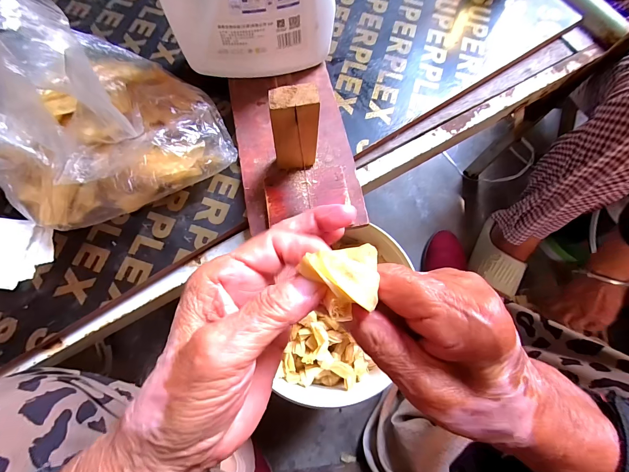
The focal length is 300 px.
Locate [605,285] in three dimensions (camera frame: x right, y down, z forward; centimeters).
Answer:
(49.0, 8.4, 50.2)

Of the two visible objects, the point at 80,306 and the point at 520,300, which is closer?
the point at 80,306

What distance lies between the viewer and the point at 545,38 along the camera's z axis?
0.392 m

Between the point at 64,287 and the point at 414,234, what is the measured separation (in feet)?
2.144

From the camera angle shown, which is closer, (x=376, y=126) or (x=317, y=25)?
(x=317, y=25)

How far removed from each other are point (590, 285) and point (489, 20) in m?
0.457

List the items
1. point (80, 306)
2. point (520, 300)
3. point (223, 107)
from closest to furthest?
point (80, 306) → point (223, 107) → point (520, 300)

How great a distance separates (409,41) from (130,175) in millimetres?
373

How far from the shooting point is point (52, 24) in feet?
0.526

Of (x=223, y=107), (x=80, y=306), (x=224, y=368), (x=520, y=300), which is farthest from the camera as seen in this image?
(x=520, y=300)

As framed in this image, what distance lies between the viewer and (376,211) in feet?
2.378

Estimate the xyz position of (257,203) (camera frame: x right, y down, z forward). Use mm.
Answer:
(-58, -32, 300)

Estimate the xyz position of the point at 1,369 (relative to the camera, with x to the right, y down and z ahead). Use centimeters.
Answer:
(-27.7, 11.8, 26.4)

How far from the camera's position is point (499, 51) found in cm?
38.6

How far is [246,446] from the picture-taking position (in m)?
0.478

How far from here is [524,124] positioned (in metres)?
0.561

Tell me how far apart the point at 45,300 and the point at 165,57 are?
30.5 cm

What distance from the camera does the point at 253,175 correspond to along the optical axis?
308 millimetres

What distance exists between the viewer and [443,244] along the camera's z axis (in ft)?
2.194

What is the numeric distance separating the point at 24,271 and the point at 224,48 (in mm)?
290

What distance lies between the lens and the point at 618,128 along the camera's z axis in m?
0.359

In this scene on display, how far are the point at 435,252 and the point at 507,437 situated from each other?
0.563 m

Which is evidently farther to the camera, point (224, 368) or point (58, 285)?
point (58, 285)
